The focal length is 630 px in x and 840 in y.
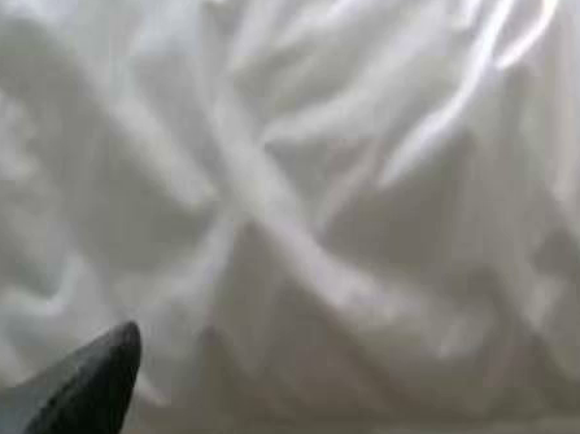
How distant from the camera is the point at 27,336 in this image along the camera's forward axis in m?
0.356

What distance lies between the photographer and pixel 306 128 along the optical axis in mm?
348

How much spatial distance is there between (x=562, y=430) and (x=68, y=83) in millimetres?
322

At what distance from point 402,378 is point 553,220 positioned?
4.24 inches

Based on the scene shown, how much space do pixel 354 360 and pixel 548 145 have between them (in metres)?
0.141

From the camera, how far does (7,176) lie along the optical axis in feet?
1.168

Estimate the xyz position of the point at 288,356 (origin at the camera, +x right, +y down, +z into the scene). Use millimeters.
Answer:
(1, 59, 349)

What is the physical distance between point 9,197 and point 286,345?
0.158 meters

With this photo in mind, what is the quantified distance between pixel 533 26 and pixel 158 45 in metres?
0.211

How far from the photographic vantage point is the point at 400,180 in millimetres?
341

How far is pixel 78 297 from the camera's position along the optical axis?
0.357 metres

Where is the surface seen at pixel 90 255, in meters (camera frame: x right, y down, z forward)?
(-0.106, 0.017, 0.356)

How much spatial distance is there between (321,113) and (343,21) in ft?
0.137

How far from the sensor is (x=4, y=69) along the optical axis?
0.357 m

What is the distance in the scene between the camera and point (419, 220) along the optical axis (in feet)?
1.121

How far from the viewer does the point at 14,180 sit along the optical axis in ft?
1.167

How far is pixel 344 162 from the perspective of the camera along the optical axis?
0.344 m

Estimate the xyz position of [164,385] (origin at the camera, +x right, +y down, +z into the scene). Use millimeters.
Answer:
(-69, 71, 357)
